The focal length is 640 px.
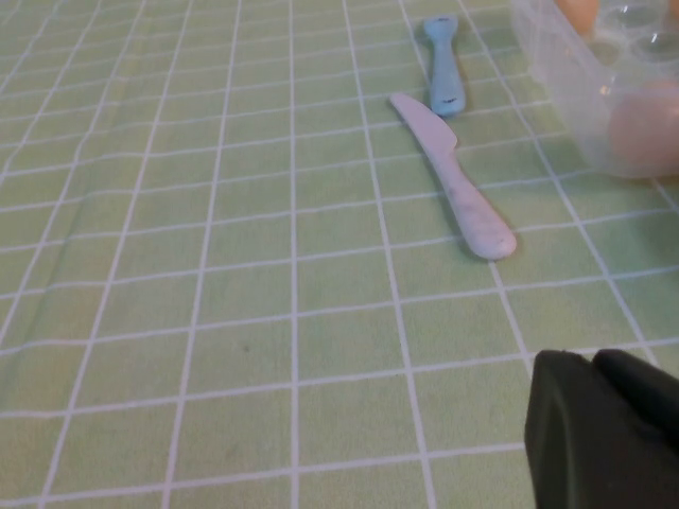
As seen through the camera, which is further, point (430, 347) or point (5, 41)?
point (5, 41)

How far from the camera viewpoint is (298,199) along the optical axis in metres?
0.380

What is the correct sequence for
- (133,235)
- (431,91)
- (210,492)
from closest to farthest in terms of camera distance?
(210,492) → (133,235) → (431,91)

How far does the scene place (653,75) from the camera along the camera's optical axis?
1.372 ft

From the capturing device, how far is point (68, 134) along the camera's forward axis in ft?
1.568

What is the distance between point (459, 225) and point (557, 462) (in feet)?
0.800

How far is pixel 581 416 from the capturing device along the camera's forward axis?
0.287ft

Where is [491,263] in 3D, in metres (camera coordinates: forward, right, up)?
(0.318, 0.074, -0.001)

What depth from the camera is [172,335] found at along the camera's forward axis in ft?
1.022

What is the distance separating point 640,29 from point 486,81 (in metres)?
0.119

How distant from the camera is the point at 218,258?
13.79 inches

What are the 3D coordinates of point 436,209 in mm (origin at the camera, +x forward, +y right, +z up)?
(356, 52, 28)

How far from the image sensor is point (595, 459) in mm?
75

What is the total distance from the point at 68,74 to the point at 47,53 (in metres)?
0.065

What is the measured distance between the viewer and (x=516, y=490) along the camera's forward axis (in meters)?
0.233

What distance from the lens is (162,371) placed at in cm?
29.5

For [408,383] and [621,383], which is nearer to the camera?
[621,383]

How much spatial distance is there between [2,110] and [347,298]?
371 millimetres

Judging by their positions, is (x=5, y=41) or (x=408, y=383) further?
(x=5, y=41)

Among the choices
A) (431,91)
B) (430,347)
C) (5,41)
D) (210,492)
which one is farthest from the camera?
(5,41)

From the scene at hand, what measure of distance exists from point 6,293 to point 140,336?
93 millimetres

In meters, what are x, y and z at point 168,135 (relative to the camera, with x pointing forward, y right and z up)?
(0.457, -0.122, 0.089)

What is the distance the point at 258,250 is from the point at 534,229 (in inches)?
5.74
